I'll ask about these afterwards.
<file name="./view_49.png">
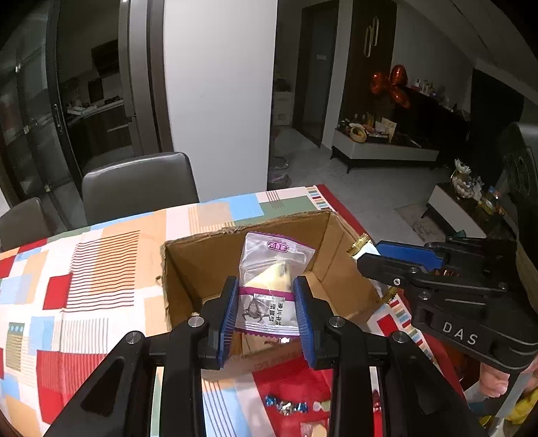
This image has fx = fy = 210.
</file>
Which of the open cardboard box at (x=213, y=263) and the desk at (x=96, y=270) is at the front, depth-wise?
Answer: The open cardboard box, it seems.
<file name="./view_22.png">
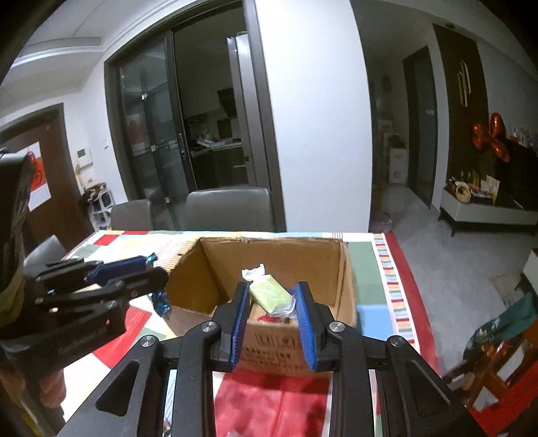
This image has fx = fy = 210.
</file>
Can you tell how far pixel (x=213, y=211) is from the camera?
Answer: Pixel (x=213, y=211) sits about 740 millimetres away.
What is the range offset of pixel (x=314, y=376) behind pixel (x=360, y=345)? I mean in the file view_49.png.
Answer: Approximately 186 millimetres.
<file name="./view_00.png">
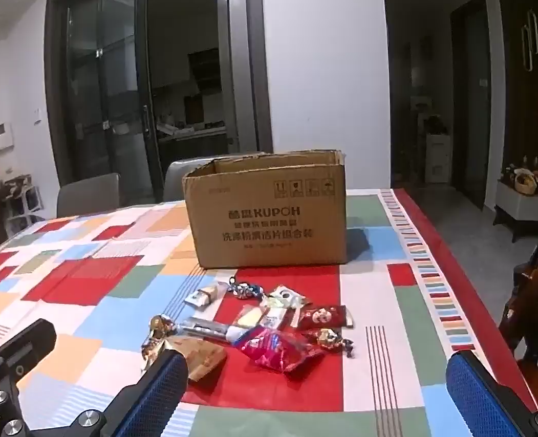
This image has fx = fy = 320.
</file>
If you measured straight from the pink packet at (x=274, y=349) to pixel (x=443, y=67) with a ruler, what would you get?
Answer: 3961 millimetres
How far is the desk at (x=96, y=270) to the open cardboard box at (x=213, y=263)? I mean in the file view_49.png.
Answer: Somewhere around 324 millimetres.
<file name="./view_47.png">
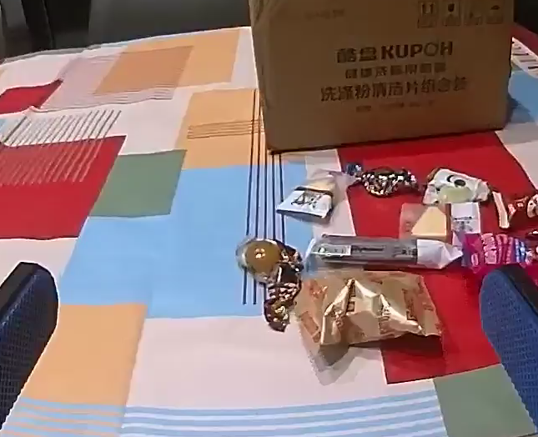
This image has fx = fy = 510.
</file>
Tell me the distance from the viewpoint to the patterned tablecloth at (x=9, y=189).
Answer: The patterned tablecloth at (x=9, y=189) sits about 463 millimetres away.
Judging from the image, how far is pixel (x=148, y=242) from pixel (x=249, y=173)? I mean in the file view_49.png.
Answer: Straight line: 1097 millimetres.
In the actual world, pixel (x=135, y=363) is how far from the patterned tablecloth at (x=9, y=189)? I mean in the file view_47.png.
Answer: Close to 269 millimetres.
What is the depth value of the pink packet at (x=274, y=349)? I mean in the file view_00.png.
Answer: It's 281 millimetres away.
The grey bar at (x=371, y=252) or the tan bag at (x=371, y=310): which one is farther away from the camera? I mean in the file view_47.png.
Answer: The grey bar lies farther out.
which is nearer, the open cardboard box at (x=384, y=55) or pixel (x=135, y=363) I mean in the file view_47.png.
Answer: Should be pixel (x=135, y=363).
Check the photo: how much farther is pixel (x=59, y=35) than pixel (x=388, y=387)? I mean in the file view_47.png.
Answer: Close to 3136 millimetres.
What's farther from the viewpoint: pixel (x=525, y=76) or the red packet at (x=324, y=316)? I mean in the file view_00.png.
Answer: Pixel (x=525, y=76) is further.
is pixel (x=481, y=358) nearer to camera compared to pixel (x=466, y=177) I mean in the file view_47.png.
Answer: yes
